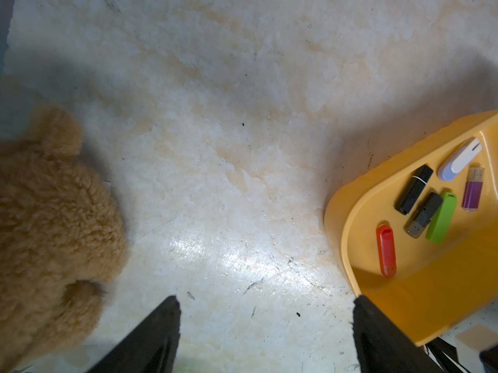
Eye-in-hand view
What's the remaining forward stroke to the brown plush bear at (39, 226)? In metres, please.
0.04

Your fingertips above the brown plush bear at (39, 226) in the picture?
no

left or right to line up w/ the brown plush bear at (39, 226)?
left

